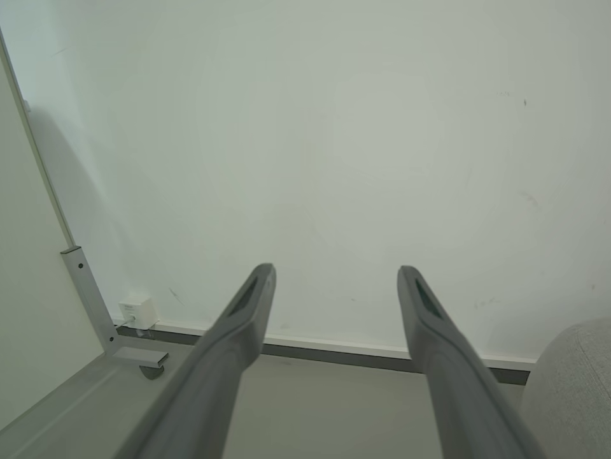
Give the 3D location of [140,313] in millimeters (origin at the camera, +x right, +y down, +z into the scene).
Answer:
(-493, 252, 962)

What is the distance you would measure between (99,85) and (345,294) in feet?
2.48

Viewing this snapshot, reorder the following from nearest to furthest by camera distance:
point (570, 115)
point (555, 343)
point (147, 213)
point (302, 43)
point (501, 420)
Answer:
point (501, 420), point (555, 343), point (570, 115), point (302, 43), point (147, 213)

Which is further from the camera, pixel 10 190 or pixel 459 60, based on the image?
pixel 10 190

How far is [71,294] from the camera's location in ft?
2.65

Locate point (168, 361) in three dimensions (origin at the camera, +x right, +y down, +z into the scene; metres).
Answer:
(-0.399, 0.383, 0.915)

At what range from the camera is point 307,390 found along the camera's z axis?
0.74 metres

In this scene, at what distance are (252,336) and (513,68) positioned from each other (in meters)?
0.60

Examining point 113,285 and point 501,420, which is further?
point 113,285

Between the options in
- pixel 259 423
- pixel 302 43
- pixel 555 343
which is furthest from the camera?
pixel 259 423

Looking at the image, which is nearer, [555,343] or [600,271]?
[555,343]

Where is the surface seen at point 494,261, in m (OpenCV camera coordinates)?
(0.374, 0.061, 0.578)

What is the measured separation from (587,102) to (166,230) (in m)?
0.94

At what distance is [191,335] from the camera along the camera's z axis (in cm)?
95.7

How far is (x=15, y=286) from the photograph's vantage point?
70.2 centimetres

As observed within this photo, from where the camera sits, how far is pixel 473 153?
53.7cm

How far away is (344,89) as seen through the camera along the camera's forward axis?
23.28 inches

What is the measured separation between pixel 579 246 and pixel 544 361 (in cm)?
27.5

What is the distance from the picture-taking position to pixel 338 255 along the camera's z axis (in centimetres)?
70.5

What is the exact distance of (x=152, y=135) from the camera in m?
0.79

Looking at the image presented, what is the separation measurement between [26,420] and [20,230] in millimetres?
427

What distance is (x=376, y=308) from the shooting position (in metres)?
0.71

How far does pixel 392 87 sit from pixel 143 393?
0.94 metres
